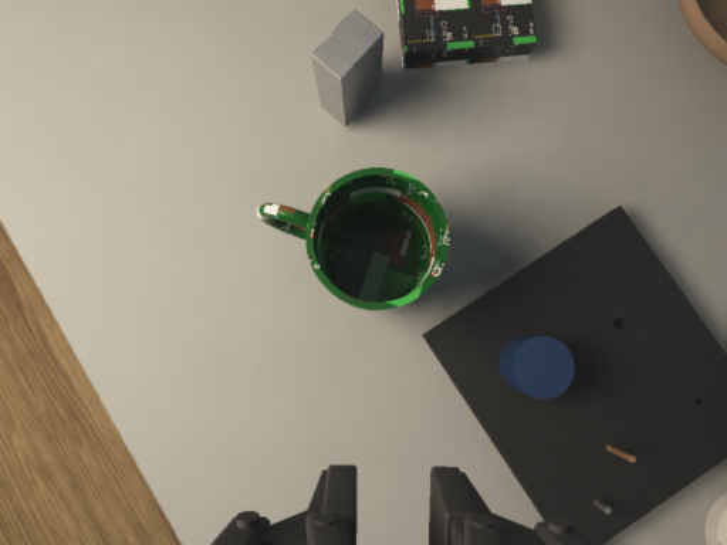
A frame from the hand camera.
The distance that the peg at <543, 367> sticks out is 0.040 m.
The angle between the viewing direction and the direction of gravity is 6°.
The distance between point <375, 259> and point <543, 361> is 0.145 m.
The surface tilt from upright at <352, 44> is 90°.
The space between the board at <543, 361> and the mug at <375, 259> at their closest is 0.030 m.
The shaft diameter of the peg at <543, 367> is 0.042 m.
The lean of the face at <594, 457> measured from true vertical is 90°.
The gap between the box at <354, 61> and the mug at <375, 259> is 0.065 m.
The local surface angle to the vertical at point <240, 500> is 90°.
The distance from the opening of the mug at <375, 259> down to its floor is 0.102 m.
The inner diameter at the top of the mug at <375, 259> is 0.078 m.
